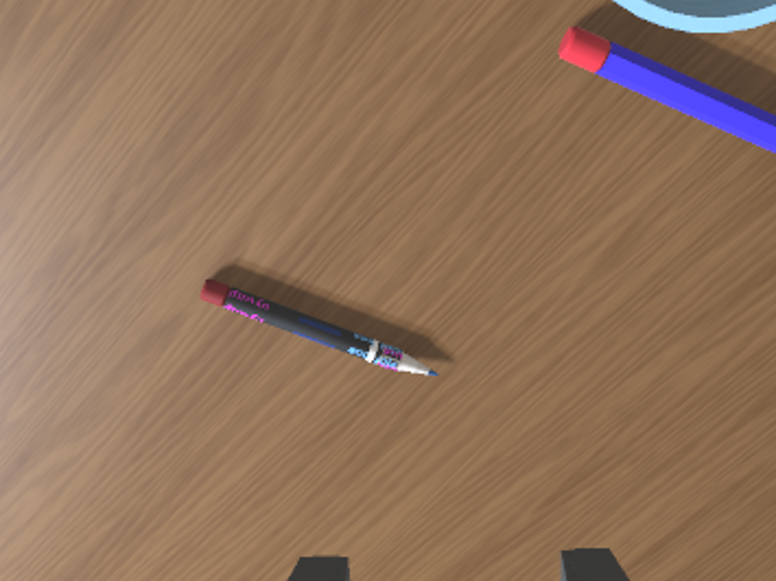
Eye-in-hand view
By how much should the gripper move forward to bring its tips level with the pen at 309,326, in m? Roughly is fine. Looks like 0.20 meters.
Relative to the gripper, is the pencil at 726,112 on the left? no
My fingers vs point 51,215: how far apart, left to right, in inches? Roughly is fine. Maybe 5 inches to the left.
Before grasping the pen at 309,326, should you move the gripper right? no
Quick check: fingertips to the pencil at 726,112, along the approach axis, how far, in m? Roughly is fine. 0.20 meters more.
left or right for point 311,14 Should be left.
